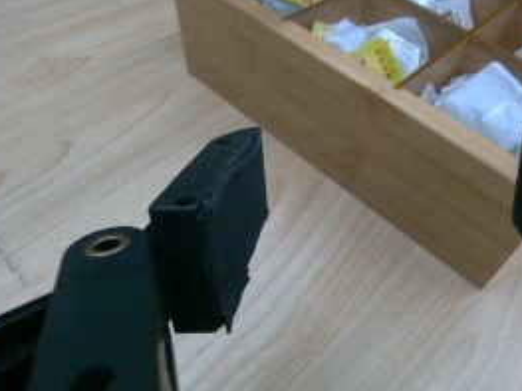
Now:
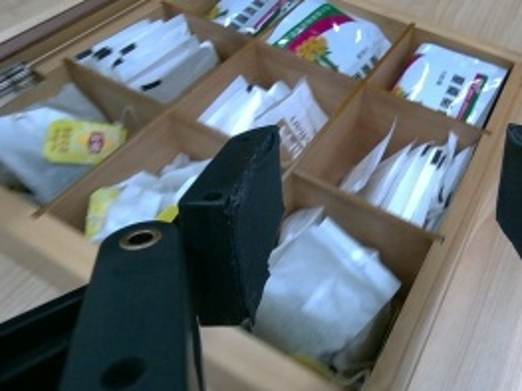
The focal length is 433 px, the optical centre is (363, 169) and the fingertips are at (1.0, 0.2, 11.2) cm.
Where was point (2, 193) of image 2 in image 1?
[258, 2]
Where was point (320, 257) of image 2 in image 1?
[500, 85]
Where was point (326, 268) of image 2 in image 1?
[504, 94]
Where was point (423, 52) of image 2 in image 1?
out of view
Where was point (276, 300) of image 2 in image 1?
[459, 111]
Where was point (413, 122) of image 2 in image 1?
out of view
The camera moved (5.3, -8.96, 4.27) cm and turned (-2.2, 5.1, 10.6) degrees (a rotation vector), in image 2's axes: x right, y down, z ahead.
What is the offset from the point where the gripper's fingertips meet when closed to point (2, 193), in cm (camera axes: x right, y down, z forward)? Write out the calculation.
In image 1: (258, 2)
Lens distortion: small
With the camera's turn undone = (258, 2) rotated by (2.2, -5.1, -10.6) degrees = (182, 4)
Shift in y = 4 - 193 = -189 px
Pixels from centre = 4 - 169 = -165 px
Depth = (focal length * move down - pixels from centre * move ahead) / shift = (433 * (-8.96) - (-165) * 4.27) / (-189) = (-3879.68 - (-704.55)) / (-189) = -3175.13 / (-189) = 16.8 cm
Right of the camera ≈ -14.2 cm
Down from the camera ≈ 1.0 cm
Offset = (right, down, depth) - fingertips = (-14.2, 1.0, 16.8) - (1.0, 0.2, 11.2) = (-15.2, 0.8, 5.6) cm
Would the fingertips close on that exact spot? no
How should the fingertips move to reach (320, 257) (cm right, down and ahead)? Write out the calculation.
In image 1: (500, 85)
Lens distortion: small
With the camera's turn undone = (500, 85) rotated by (2.2, -5.1, -10.6) degrees = (441, 50)
Shift in y = 50 - 257 = -207 px
Pixels from centre = 50 - 169 = -119 px
Depth = (focal length * move down - pixels from centre * move ahead) / shift = (433 * (-8.96) - (-119) * 4.27) / (-207) = (-3879.68 - (-508.13)) / (-207) = -3371.55 / (-207) = 16.3 cm
Right of the camera = (x - centre x) * depth / focal length = (320 - 363) * 16.3 / 433 = -1.6 cm
Down from the camera = (y - centre y) * depth / focal length = (257 - 169) * 16.3 / 433 = 3.3 cm
Offset = (right, down, depth) - fingertips = (-1.6, 3.3, 16.3) - (1.0, 0.2, 11.2) = (-2.6, 3.1, 5.1) cm
Would the fingertips close on that exact spot? no
